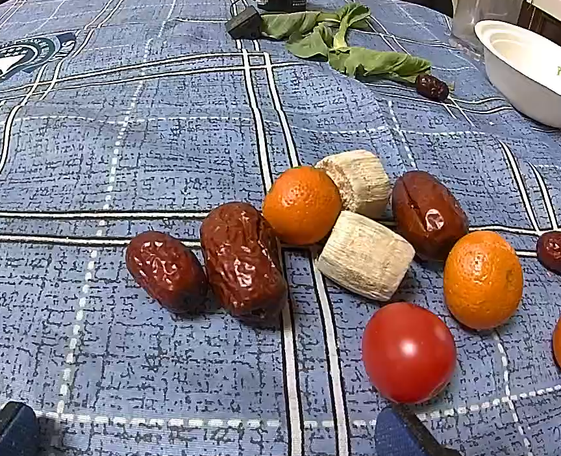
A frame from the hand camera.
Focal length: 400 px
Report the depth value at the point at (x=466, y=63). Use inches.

14.4

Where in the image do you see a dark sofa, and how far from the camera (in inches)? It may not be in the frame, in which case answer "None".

None

